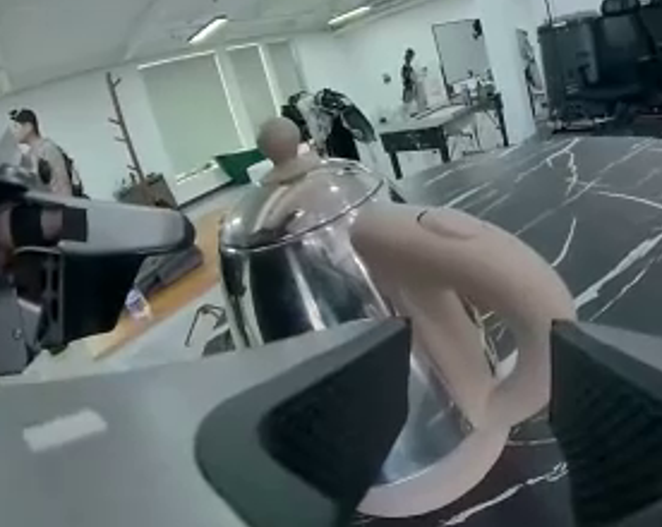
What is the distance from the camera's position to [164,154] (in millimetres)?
6270

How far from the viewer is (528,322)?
13.6cm

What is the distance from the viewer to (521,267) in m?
0.131

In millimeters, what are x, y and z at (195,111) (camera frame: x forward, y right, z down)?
(6260, -2493, -2463)

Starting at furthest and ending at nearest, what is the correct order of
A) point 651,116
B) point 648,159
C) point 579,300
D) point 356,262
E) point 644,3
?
point 651,116
point 644,3
point 648,159
point 579,300
point 356,262

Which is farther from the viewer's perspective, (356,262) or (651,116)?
(651,116)

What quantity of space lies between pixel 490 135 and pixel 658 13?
90.68 inches

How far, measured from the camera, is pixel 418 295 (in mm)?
170

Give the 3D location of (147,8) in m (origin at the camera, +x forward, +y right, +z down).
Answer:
(4.007, -2.588, -2.912)

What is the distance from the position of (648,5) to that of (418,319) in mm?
2996

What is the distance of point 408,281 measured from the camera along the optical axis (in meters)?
0.165

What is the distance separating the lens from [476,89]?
7.623ft

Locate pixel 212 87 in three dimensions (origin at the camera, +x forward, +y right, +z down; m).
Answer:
(6.254, -2.278, -2.933)

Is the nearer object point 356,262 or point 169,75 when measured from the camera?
point 356,262

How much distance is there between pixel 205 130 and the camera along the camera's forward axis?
644.2 centimetres

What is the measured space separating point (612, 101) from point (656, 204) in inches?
93.53

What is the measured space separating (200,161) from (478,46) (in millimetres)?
5103

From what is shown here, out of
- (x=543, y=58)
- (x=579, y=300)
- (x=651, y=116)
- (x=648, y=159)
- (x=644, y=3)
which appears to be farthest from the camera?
(x=543, y=58)

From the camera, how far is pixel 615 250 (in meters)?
0.312

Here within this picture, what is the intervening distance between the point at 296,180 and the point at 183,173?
6.946 meters

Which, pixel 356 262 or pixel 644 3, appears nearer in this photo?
pixel 356 262

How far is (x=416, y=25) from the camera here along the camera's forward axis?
5.494 meters
